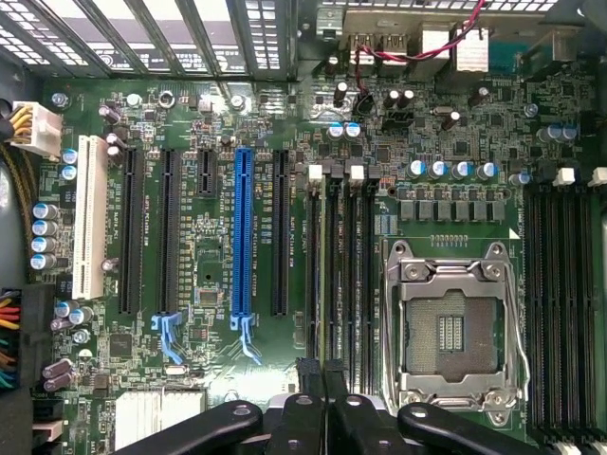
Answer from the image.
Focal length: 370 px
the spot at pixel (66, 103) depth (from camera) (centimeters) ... 21.1
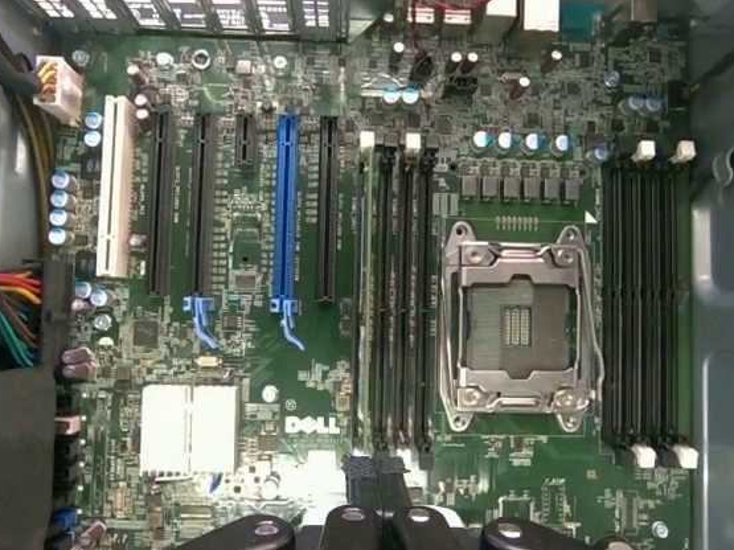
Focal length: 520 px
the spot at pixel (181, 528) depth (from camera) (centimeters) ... 24.9
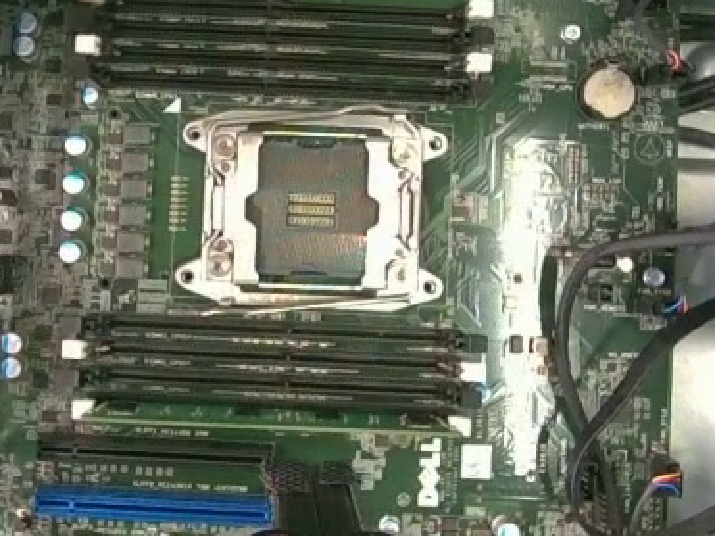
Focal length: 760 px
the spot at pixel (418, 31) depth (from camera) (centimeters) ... 29.7
